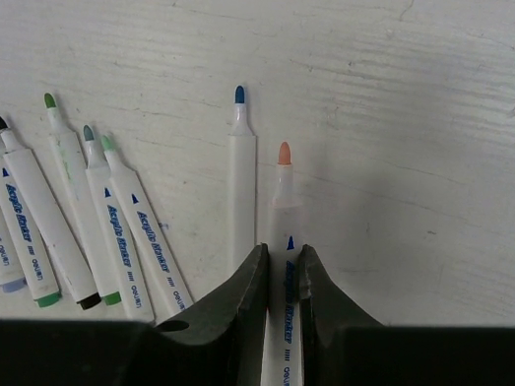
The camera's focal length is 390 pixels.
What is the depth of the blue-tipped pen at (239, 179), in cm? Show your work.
Physical size ≈ 1.4 cm
Endpoints: (227, 179), (256, 179)
Size in the image = 256 − 227 = 29 px
Distance = focal length × physical size / size in the image = 390 × 1.4 / 29 = 18.8 cm
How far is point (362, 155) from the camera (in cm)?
16.0
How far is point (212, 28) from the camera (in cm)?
16.3
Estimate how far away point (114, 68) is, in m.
0.181
